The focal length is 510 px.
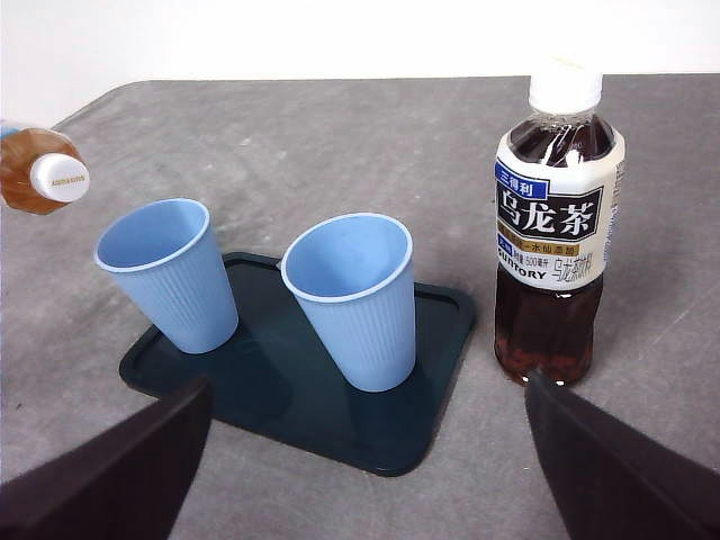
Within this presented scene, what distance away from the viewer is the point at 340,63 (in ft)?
2.502

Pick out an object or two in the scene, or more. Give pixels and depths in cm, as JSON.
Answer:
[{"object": "dark tray", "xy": [438, 370], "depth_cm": 35.8}, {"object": "upright oolong bottle", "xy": [557, 226], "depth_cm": 24.0}]

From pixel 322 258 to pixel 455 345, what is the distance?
116 mm

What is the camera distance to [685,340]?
1.130ft

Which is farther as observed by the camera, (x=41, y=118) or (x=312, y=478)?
(x=41, y=118)

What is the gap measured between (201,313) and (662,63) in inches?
23.46

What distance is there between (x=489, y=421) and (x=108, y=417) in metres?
0.284

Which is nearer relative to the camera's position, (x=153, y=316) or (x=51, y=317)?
(x=153, y=316)

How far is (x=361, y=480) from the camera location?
1.037ft

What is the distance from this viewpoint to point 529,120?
0.772 ft

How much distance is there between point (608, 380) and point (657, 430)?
0.133ft

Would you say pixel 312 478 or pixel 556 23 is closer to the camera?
pixel 312 478

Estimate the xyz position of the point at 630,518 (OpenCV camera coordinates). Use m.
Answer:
(0.042, 0.040, 0.082)

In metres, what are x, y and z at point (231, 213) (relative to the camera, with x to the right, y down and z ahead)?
(-0.156, -0.063, 0.573)

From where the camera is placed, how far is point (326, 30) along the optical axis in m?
0.735

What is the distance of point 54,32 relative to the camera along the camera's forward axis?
89.3 cm

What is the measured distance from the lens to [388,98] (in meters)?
0.709

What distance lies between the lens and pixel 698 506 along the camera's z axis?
6.9 cm
